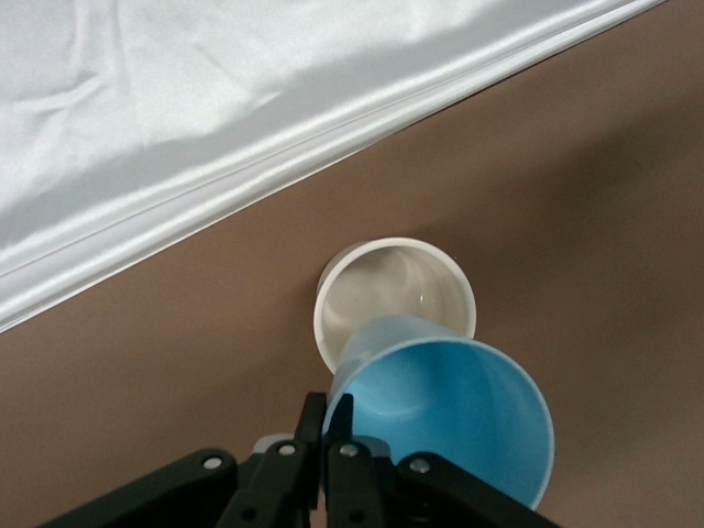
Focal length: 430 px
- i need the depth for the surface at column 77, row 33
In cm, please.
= 28.2
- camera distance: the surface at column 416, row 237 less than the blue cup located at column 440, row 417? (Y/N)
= N.
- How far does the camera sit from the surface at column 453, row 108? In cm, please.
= 31.6
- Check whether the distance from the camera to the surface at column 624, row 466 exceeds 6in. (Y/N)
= Y.
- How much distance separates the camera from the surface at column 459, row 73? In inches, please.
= 12.3
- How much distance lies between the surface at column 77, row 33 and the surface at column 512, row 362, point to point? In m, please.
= 0.334
